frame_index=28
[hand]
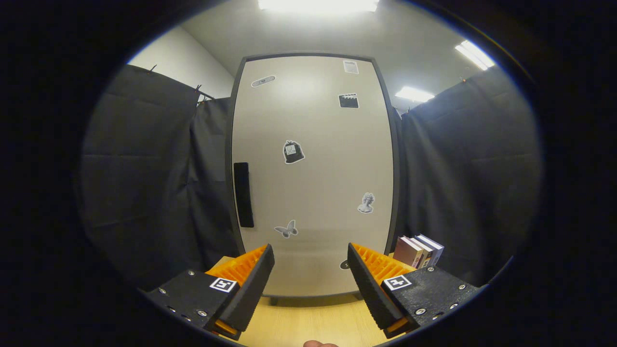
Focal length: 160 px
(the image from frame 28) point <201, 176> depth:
92 cm
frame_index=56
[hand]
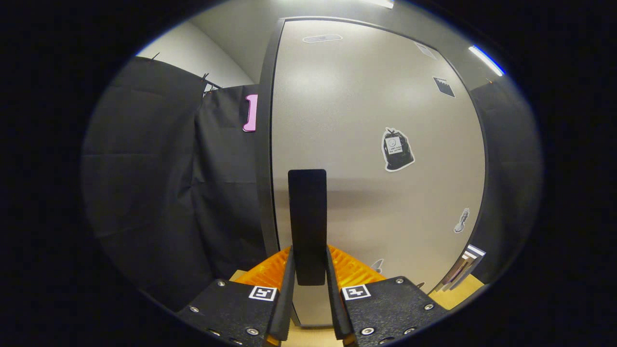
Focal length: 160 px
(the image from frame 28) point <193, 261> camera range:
73 cm
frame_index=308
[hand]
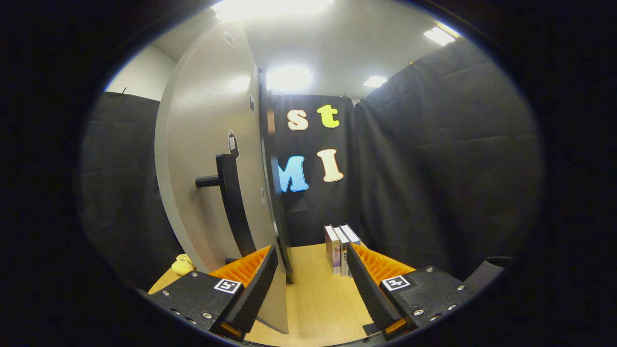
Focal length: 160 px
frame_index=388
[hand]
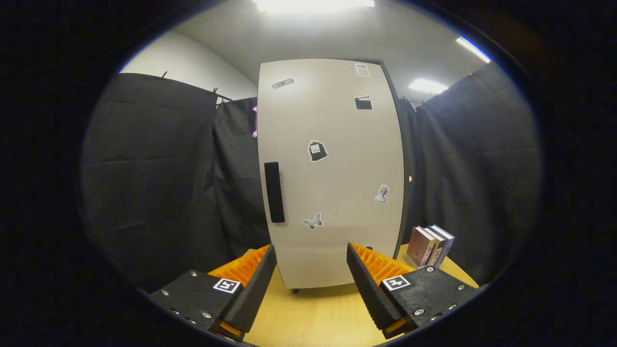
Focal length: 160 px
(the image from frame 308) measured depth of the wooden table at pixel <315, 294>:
45 cm
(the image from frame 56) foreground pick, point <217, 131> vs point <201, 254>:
Point <201, 254>
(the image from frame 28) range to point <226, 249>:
93 cm
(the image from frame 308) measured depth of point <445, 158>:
54 cm
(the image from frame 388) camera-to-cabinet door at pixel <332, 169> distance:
33 cm
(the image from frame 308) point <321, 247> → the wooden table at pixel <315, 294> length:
38 cm
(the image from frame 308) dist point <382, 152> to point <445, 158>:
51 cm
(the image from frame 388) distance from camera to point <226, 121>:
106 cm
